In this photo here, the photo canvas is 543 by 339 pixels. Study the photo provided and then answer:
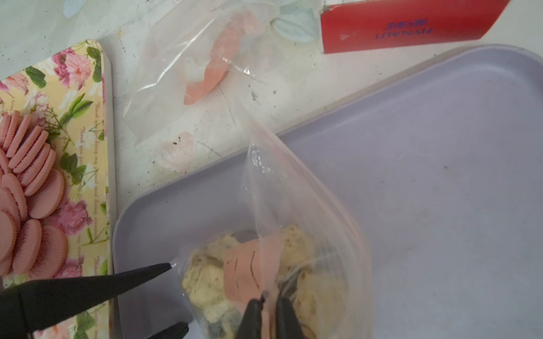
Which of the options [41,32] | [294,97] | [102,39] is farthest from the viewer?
[41,32]

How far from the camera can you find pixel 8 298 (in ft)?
0.388

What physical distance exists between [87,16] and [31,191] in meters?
0.192

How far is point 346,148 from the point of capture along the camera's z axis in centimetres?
17.7

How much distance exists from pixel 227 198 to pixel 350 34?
5.55 inches

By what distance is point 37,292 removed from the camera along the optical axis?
0.408 ft

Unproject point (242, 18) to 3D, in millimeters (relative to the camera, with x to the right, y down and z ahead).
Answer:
(-26, -125, 224)

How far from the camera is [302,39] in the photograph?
0.669 ft

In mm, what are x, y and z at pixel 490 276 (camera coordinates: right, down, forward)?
(121, 55, 144)

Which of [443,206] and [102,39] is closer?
[443,206]

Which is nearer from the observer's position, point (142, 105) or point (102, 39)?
point (142, 105)

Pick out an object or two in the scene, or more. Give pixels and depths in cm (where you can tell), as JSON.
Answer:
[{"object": "crumpled clear bag", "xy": [177, 43]}, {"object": "red-and-white cardboard bandage box", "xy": [416, 20], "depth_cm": 16.0}, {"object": "yellow flowered rectangular tray", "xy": [67, 82], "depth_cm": 26.7}]

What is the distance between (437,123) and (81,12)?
378mm

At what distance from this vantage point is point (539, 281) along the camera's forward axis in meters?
0.138

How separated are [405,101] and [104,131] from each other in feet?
0.800

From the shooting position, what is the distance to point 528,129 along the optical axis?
0.151 m

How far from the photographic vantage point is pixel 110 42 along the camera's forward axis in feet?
0.871

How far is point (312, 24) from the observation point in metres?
0.203
